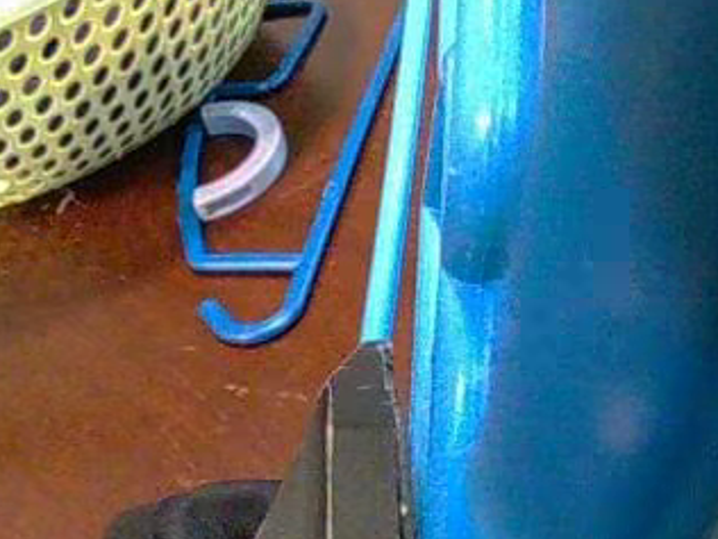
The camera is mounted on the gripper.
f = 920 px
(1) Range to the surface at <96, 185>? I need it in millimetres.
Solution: 357 mm.
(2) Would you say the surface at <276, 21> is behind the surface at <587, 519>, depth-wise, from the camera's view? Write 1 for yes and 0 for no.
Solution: 1
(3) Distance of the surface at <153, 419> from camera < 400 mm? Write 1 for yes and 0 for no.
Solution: 1
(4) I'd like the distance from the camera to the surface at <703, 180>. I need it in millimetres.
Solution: 45 mm.
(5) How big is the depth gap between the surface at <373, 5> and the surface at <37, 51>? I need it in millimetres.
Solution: 130 mm.
